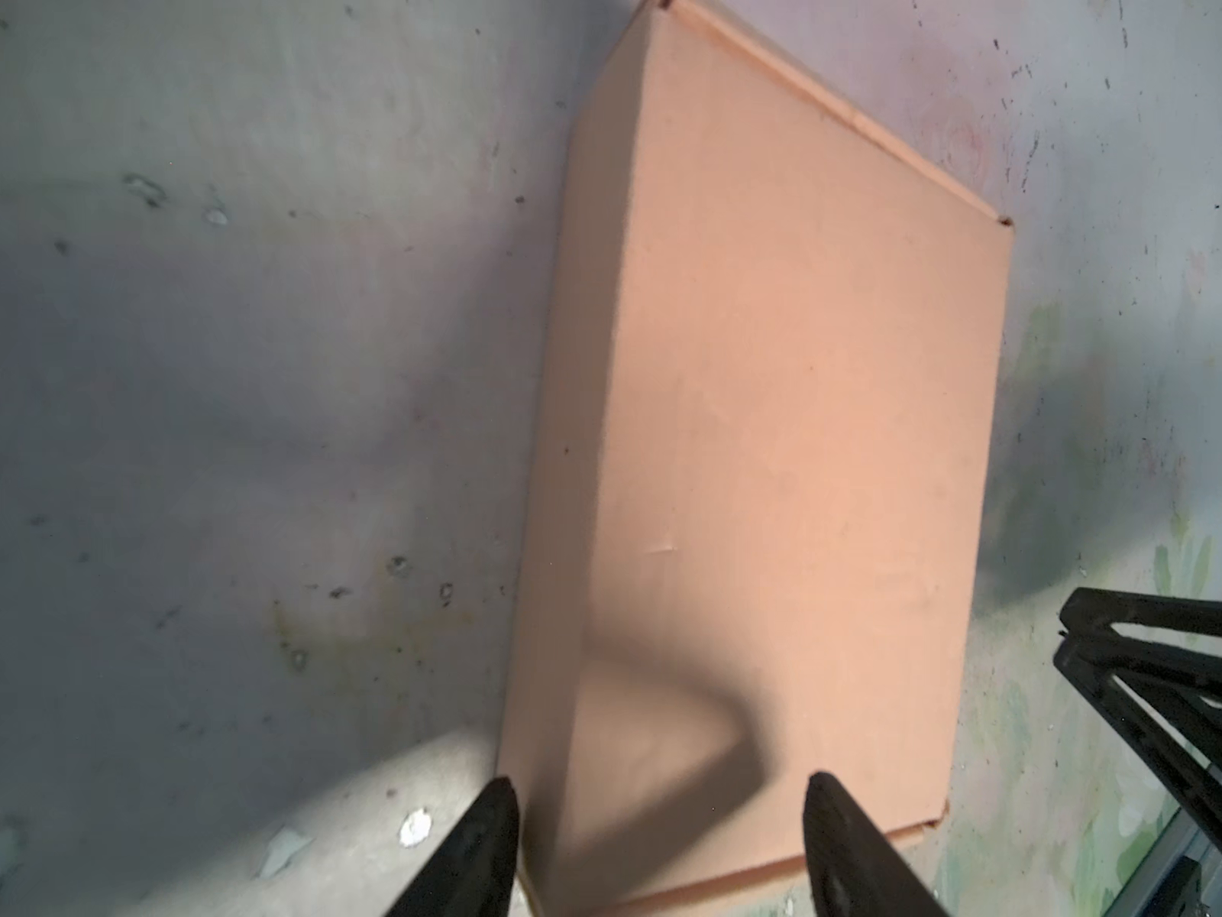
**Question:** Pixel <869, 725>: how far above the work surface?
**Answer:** 4.5 centimetres

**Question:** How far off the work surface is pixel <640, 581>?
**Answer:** 4.2 centimetres

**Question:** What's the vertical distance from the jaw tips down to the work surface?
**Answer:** 4.0 centimetres

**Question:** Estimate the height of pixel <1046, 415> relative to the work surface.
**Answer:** 0.0 centimetres

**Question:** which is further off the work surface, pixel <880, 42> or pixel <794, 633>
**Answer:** Pixel <794, 633>

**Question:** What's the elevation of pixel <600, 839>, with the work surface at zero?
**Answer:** 4.3 centimetres

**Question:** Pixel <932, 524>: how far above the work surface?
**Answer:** 4.6 centimetres

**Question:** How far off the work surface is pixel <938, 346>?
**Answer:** 4.5 centimetres

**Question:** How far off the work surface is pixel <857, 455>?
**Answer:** 4.4 centimetres

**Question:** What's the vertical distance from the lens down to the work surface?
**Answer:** 11.7 centimetres

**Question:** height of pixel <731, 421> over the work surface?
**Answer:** 4.2 centimetres

